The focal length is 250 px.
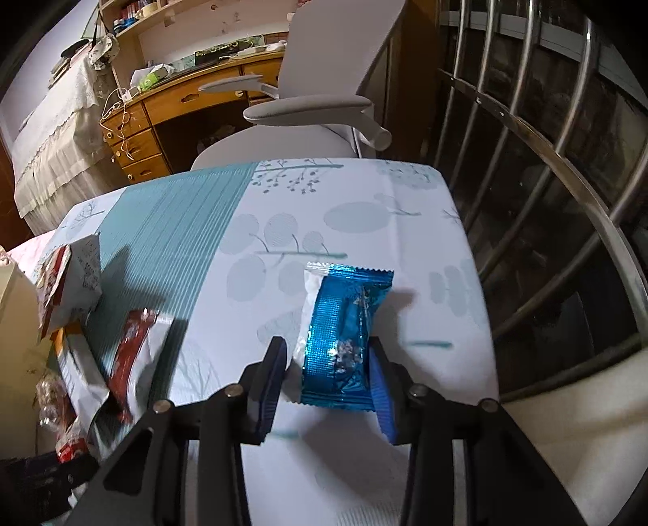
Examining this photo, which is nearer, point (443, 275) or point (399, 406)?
point (399, 406)

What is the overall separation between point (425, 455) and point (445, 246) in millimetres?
161

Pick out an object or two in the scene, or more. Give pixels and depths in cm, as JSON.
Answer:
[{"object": "grey office chair", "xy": [320, 105], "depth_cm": 32.0}, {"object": "shiny blue foil snack packet", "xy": [344, 336], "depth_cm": 10.8}]

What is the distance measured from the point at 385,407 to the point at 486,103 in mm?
489

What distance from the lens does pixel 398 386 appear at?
78 mm

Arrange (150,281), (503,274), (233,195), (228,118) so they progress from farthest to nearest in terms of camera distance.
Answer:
(228,118) > (503,274) > (233,195) > (150,281)

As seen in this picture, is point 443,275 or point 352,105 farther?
point 352,105

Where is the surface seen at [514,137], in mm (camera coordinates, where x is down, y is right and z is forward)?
(-215, 288, 247)

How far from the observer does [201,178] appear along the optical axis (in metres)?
0.25

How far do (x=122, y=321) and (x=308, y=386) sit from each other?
0.17 meters

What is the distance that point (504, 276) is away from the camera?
0.34m

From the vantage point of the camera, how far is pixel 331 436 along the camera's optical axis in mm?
111

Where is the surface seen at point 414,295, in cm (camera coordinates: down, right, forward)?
(1.1, 5.8, 15.4)

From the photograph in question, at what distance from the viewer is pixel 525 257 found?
10.98 inches

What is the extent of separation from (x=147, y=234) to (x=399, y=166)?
0.27 meters

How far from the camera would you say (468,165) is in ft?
1.36

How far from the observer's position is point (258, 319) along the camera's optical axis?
5.89 inches

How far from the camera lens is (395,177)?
0.22 metres
